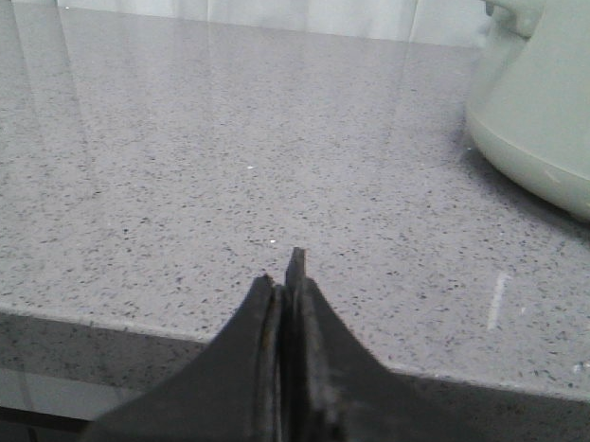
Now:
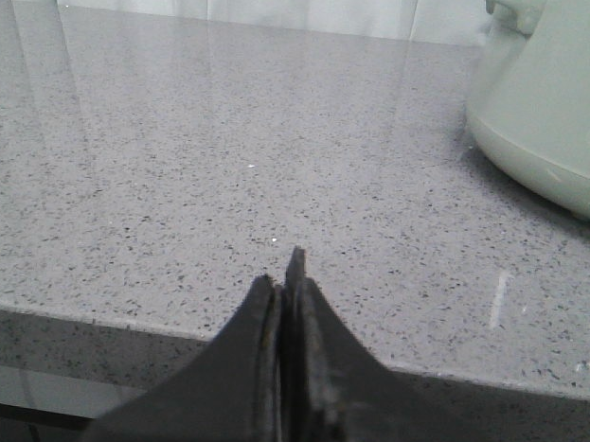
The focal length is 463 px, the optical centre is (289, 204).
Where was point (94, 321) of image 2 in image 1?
[92, 323]
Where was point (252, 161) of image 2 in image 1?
[251, 162]
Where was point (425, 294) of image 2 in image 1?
[423, 296]
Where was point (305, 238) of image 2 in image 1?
[303, 239]
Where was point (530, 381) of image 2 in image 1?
[527, 383]
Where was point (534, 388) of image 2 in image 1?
[532, 390]
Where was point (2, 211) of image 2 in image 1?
[1, 213]
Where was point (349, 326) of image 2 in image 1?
[348, 327]
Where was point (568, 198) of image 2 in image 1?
[567, 199]
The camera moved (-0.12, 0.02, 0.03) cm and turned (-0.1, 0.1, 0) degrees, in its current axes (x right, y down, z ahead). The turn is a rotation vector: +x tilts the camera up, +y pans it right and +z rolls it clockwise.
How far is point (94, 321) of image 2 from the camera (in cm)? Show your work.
Match in image 1: (92, 323)
Lens distortion: small
Without the rotation = (92, 323) rotated by (0.1, -0.1, 0) degrees = (91, 322)
Disparity in x = 91 - 94 = -3 px, too small to triangulate
Depth by eye ~ 18.9 cm
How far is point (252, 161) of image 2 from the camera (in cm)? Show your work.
Match in image 1: (251, 162)
Lens distortion: small
Without the rotation = (251, 162) rotated by (0.1, -0.1, 0) degrees = (250, 161)
Disparity in x = 250 - 252 = -2 px, too small to triangulate
Depth by eye ~ 32.6 cm
